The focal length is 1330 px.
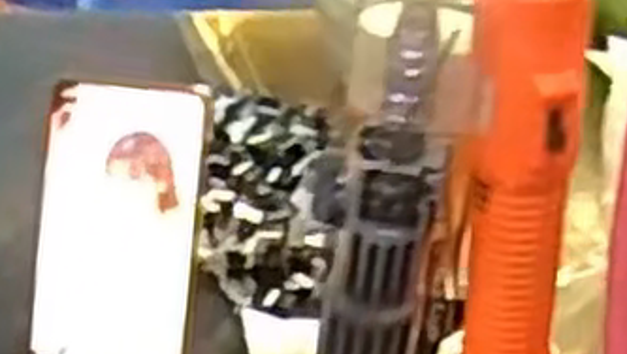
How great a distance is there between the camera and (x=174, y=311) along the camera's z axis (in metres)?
0.67

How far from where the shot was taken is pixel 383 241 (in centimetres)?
52.3

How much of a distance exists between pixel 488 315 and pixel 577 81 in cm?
12.1

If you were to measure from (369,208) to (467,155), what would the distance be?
44 mm

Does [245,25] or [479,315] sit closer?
[479,315]

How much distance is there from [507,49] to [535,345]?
5.58 inches

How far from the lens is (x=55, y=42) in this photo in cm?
112.7

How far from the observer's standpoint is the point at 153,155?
66.7 centimetres

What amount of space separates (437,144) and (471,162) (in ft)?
0.07

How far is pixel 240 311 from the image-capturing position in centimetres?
77.4

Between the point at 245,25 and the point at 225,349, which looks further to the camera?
the point at 245,25

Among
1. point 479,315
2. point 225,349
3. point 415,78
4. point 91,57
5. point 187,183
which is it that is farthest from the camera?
point 91,57

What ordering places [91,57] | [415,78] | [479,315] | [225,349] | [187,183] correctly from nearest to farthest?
[415,78], [479,315], [187,183], [225,349], [91,57]

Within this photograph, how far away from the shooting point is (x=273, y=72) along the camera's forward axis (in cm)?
114.0

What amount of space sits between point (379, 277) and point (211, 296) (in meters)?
0.28

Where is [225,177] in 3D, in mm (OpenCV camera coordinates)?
(-58, 1, 900)

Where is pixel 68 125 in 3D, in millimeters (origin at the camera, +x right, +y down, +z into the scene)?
(-119, -25, 670)

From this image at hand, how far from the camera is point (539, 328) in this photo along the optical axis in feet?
1.85

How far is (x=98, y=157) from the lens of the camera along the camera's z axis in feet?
2.21

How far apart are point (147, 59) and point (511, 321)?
615 millimetres

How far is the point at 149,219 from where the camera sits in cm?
67.2

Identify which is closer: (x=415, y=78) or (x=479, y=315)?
(x=415, y=78)

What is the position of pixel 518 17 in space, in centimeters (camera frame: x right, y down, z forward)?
(7.6, -5.9, 49.2)
